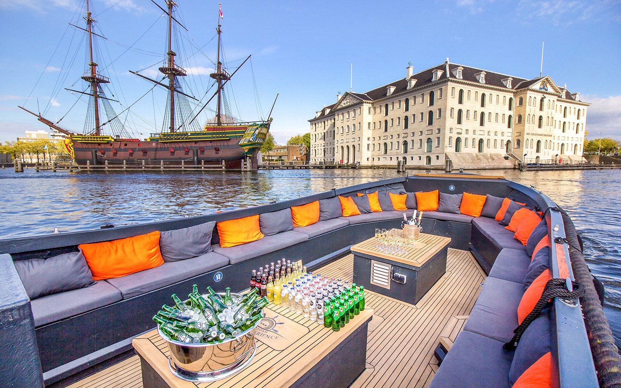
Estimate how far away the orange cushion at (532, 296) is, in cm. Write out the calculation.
Edges: (549, 269), (518, 320)
Physical size ~ 42.9 cm
Size in the image = sqrt((549 - 518)**2 + (320 - 269)**2) = 60 px
Focal length ~ 280 px
Distance = focal length * physical size / size in the image = 280 * 42.9 / 60 = 200.2 cm
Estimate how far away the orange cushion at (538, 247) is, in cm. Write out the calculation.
Edges: (547, 234), (532, 260)
Physical size ~ 31.8 cm
Size in the image = sqrt((547 - 532)**2 + (260 - 234)**2) = 30 px
Distance = focal length * physical size / size in the image = 280 * 31.8 / 30 = 296.8 cm
